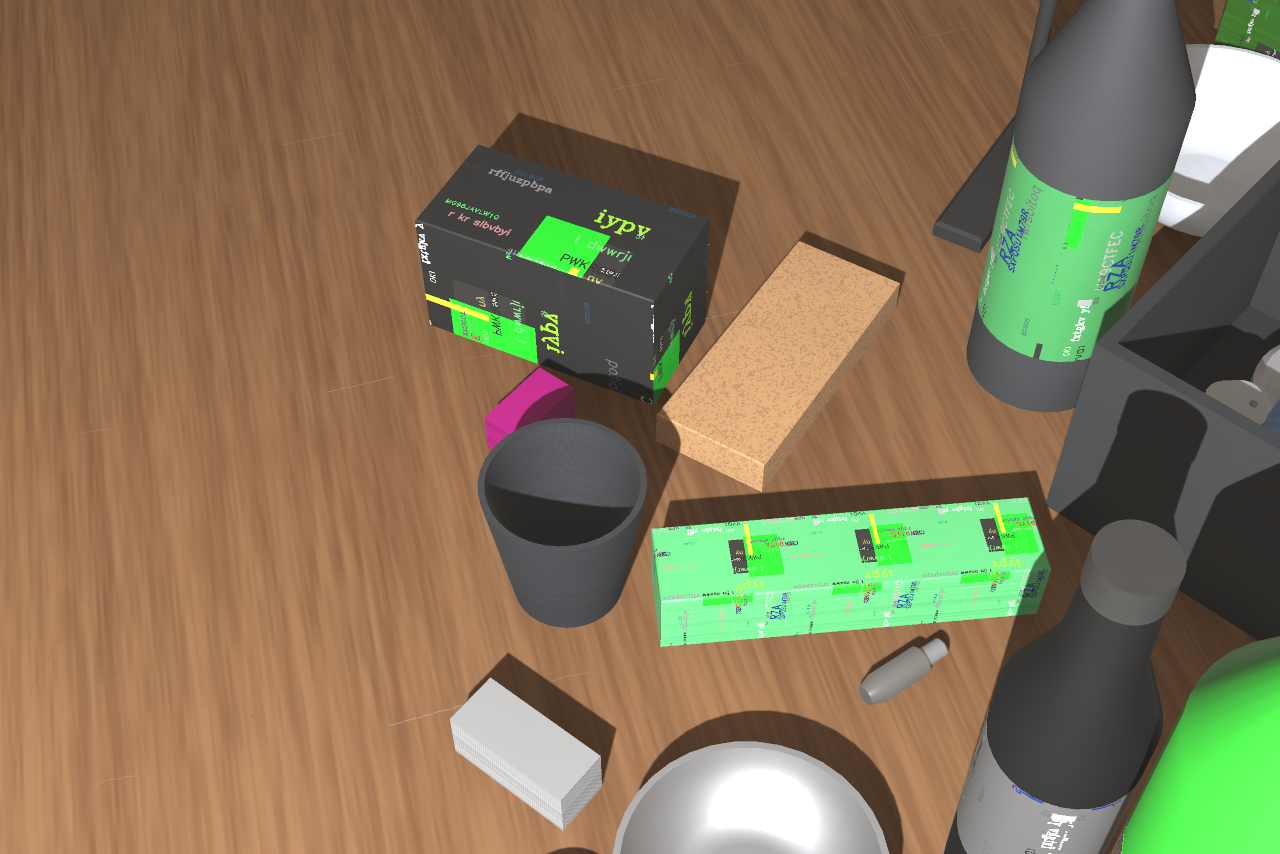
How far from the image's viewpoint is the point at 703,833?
70.5cm

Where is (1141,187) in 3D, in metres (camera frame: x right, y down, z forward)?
(0.230, -0.110, 0.747)

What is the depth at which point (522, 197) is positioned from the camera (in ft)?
2.81

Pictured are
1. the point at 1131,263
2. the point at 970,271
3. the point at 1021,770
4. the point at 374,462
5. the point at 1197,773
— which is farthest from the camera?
the point at 970,271

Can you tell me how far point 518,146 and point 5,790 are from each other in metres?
0.48

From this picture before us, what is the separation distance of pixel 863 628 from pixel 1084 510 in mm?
129

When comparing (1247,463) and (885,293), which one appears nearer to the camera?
(1247,463)

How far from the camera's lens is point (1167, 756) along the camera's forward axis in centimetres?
49.5

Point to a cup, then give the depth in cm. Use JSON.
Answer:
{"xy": [564, 507], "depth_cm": 79.5}

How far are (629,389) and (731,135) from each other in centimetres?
22.4

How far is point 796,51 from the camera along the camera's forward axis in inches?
41.89

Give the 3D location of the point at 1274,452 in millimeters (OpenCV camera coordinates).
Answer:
(271, 11, 697)

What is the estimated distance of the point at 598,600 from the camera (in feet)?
2.50

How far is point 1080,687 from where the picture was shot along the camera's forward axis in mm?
558

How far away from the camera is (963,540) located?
2.507 feet

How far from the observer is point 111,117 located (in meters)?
1.02

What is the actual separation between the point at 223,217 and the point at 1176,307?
539 millimetres

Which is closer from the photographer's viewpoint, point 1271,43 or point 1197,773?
point 1197,773
